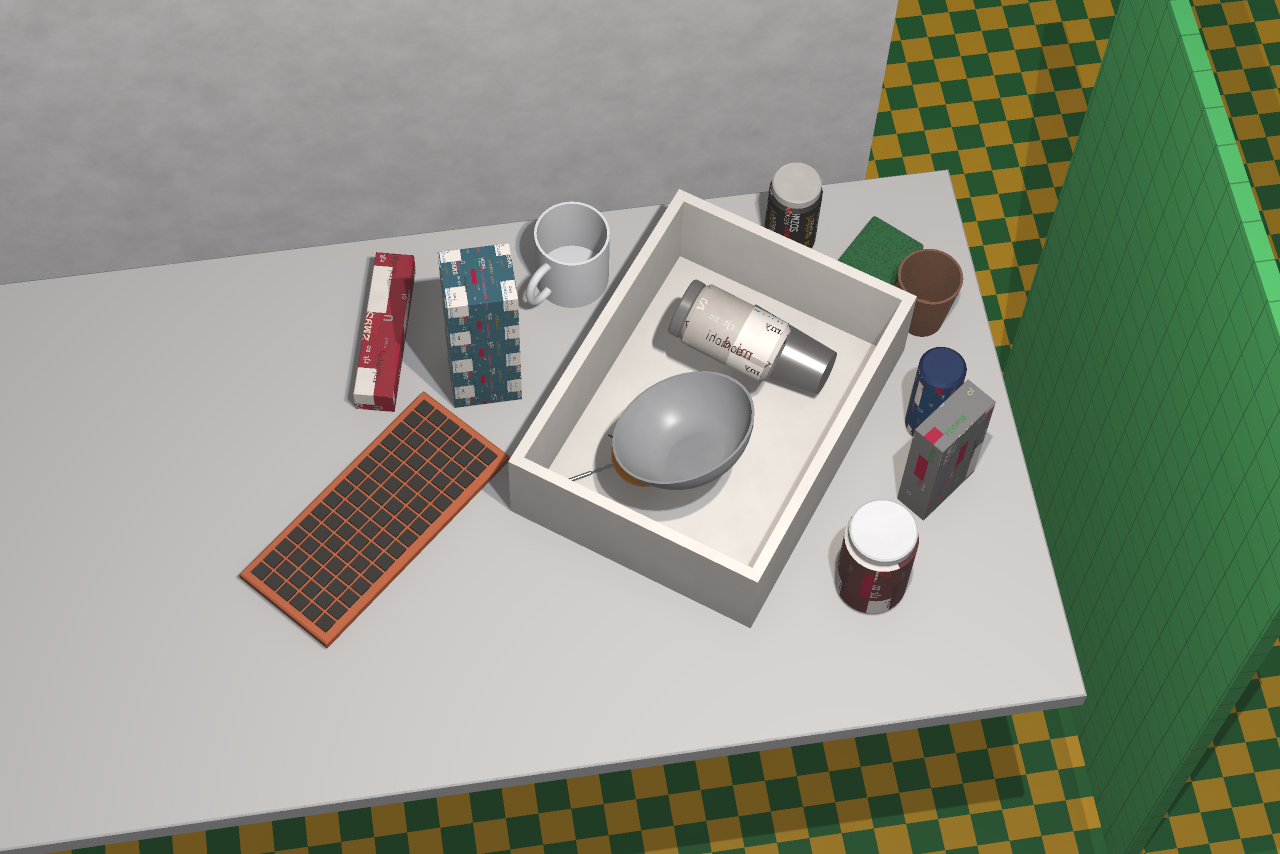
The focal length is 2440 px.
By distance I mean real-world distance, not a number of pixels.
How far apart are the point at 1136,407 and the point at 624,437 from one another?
0.64m

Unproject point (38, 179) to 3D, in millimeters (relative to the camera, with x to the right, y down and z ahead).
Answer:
(-790, -325, 3204)

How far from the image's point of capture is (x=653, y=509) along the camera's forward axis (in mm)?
2730

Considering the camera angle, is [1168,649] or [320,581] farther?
[1168,649]

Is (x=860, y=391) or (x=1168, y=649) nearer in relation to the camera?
(x=860, y=391)

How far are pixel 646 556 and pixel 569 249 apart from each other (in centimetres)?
43.5

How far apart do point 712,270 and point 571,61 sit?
441 mm

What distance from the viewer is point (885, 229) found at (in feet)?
9.46

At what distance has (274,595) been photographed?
2.66m

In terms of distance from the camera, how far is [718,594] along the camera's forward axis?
2636 mm

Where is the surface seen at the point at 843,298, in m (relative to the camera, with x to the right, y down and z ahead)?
(0.232, -0.147, 2.788)

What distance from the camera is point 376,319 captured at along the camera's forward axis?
9.186 ft

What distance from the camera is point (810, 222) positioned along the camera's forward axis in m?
2.83

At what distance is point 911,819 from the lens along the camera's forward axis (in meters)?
3.27

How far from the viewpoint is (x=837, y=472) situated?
276.1 centimetres

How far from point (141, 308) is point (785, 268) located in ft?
2.46
